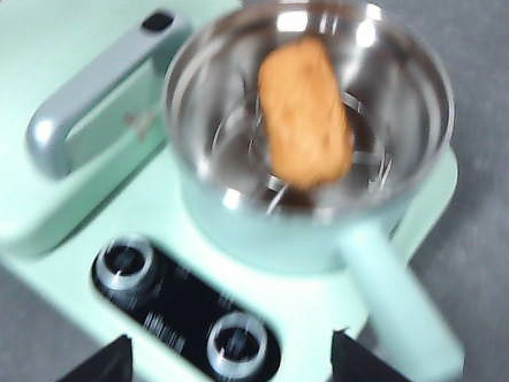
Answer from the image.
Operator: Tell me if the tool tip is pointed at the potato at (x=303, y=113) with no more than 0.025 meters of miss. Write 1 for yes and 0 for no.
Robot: 0
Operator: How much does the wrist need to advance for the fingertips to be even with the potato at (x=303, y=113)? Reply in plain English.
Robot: 0.176 meters in the pointing direction.
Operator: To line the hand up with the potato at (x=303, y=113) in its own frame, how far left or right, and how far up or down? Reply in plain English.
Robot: Shift 0.039 meters right and 0.028 meters up.
